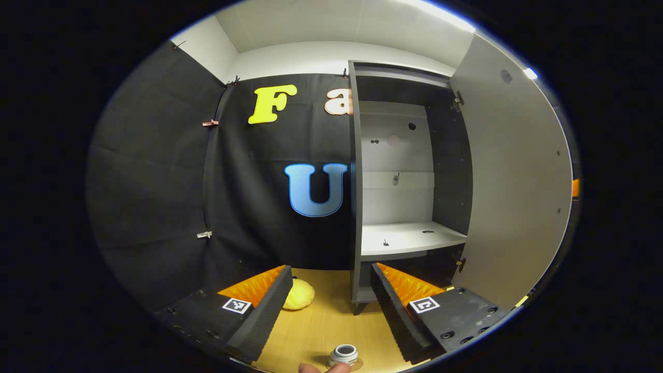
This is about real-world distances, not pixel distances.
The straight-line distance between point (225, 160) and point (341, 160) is 25.7 inches.
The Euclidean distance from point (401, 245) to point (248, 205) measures 29.9 inches.
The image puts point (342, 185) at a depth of 32.1 inches.
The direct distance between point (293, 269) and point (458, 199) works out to 34.5 inches.
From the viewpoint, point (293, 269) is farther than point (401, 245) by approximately 16.5 inches.
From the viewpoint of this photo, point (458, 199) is 17.2 inches away.
